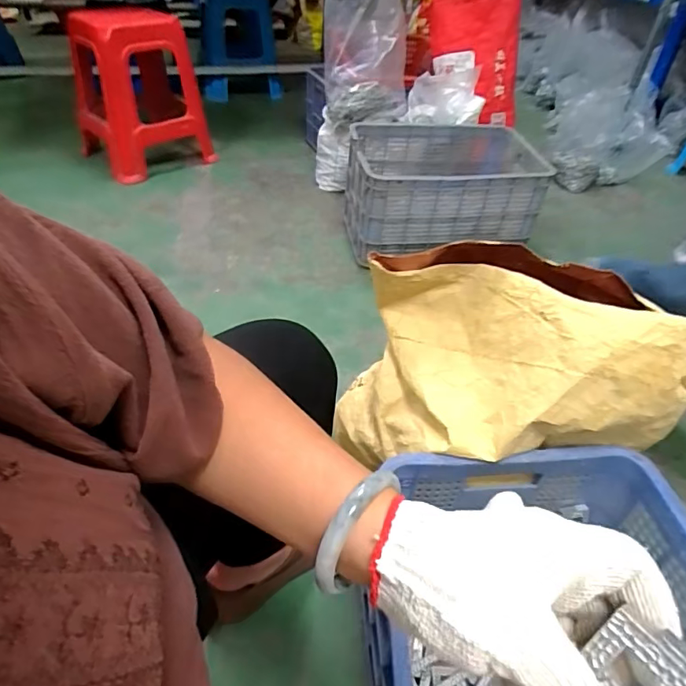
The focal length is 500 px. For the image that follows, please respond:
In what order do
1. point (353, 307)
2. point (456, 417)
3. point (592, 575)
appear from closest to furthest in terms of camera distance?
point (592, 575) → point (456, 417) → point (353, 307)

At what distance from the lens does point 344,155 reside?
167.4 centimetres

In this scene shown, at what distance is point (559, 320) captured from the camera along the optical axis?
1.892 ft

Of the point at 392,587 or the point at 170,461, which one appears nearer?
the point at 392,587

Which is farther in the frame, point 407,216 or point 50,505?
point 407,216

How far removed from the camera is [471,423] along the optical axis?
630 millimetres

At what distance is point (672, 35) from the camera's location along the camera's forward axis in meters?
2.178

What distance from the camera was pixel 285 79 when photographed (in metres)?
2.443

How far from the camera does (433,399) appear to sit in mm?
653

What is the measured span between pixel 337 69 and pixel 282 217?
0.511 m

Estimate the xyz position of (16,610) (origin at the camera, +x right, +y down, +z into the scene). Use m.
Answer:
(-0.110, 0.090, 0.167)

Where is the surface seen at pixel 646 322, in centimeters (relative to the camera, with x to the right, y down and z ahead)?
(32.3, -2.2, 53.0)

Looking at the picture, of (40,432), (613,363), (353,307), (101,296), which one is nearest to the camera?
(40,432)

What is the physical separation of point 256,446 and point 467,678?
1.854 feet

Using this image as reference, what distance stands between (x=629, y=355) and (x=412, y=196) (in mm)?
846

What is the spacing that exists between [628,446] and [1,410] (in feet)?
2.213

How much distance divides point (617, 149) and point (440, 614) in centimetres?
220.1

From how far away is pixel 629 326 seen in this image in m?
0.534

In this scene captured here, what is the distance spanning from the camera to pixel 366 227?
4.344 ft

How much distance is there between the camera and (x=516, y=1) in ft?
4.906

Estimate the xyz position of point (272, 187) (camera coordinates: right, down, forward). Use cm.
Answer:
(-25.7, -56.7, 181.3)

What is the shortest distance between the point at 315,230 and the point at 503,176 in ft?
1.863

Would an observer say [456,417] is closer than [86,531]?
No
